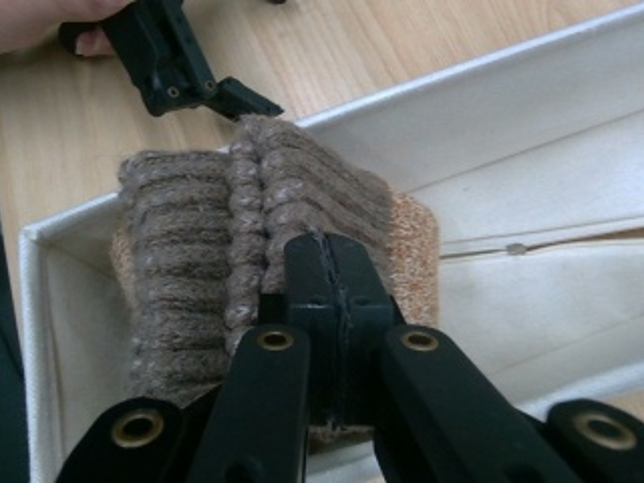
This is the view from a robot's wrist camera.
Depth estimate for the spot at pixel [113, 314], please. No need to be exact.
181 millimeters
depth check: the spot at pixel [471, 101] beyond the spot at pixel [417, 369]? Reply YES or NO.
YES
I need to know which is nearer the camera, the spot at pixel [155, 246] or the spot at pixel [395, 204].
the spot at pixel [155, 246]
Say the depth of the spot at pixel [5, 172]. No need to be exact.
248 millimeters
